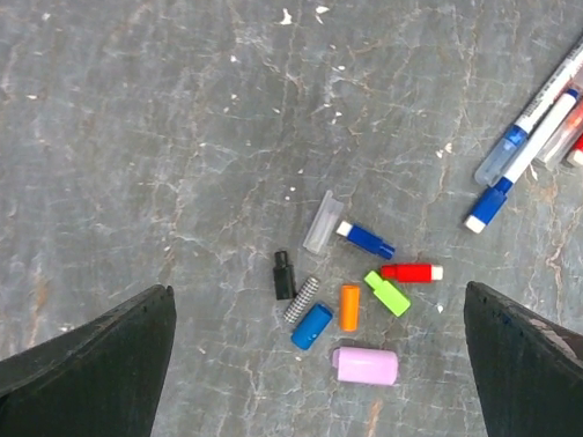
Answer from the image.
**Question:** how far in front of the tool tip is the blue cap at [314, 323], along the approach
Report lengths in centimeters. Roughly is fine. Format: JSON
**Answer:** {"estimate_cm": 9}

